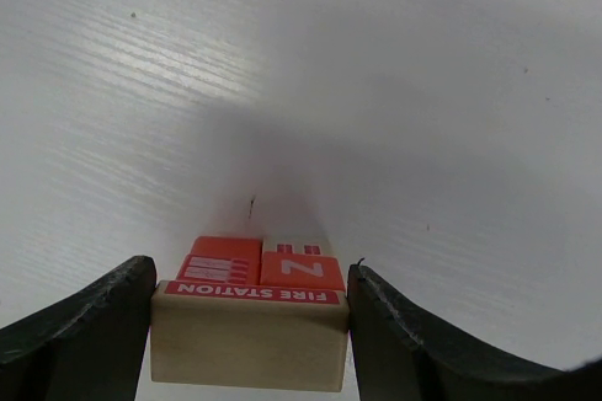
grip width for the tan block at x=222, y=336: 3.0 centimeters
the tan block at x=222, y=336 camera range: 14.1 centimeters
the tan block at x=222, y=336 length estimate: 5.8 centimeters
